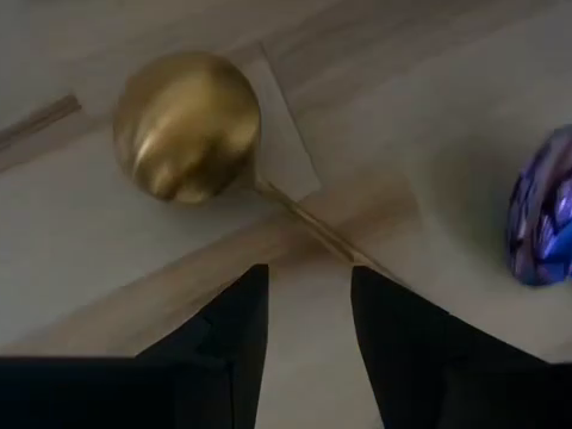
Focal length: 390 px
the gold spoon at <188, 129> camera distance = 9.7 cm
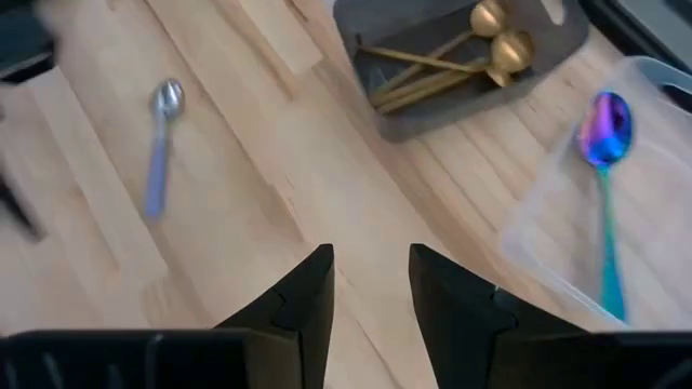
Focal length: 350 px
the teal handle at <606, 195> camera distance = 33.8 cm
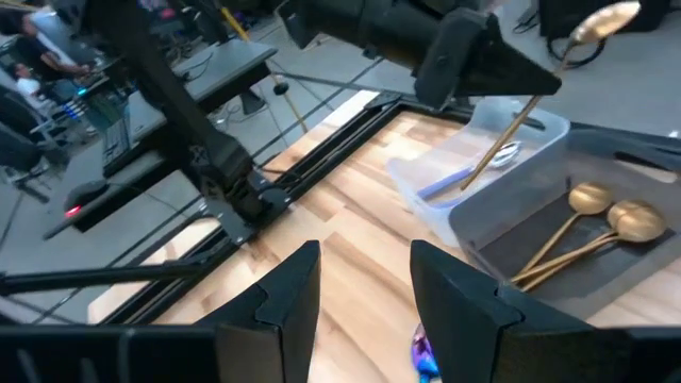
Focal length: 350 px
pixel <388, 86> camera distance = 268.9 cm
